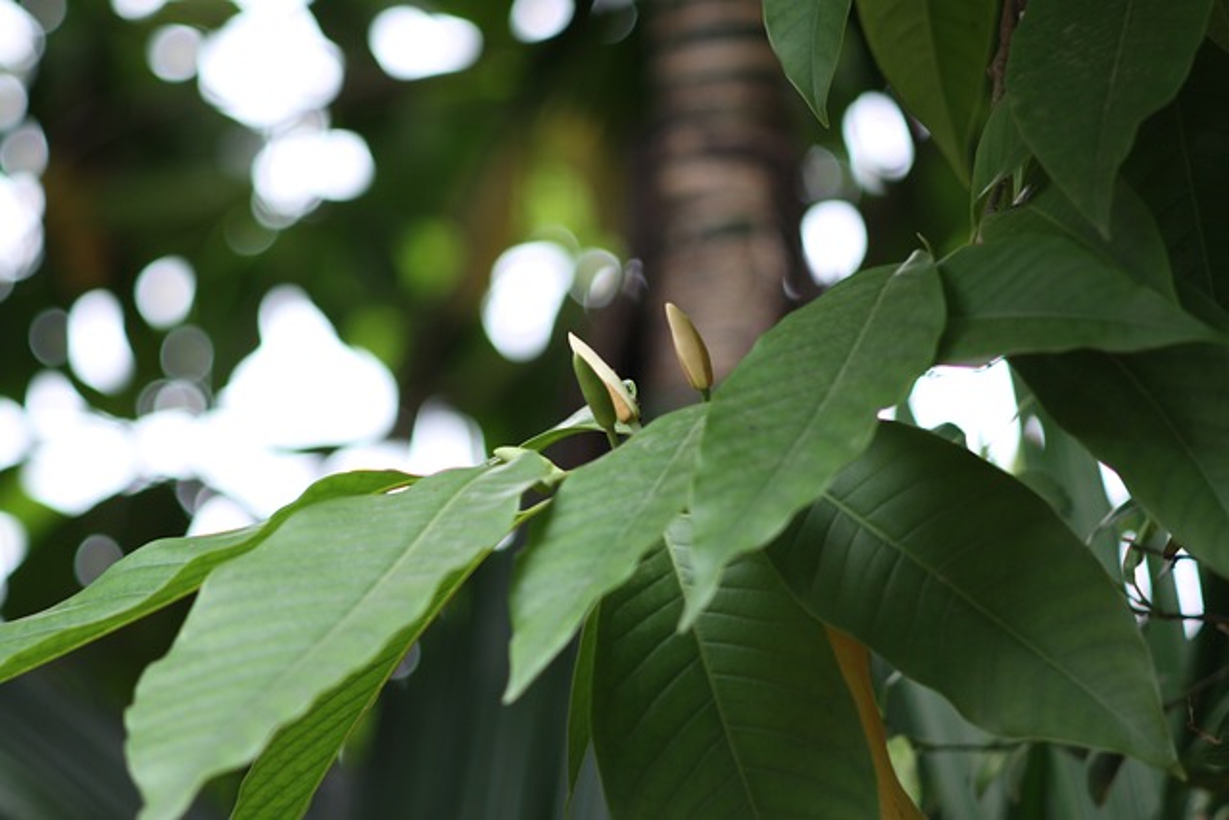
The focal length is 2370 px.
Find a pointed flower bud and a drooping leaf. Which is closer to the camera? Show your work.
Pointed flower bud: pixel (690, 350), depth ≈ 84.8 cm
Drooping leaf: pixel (976, 596), depth ≈ 72.0 cm
Compare the depths: 72.0 < 84.8
Answer: drooping leaf
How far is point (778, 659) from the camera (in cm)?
75.5
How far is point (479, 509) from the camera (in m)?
0.688
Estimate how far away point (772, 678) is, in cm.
75.4
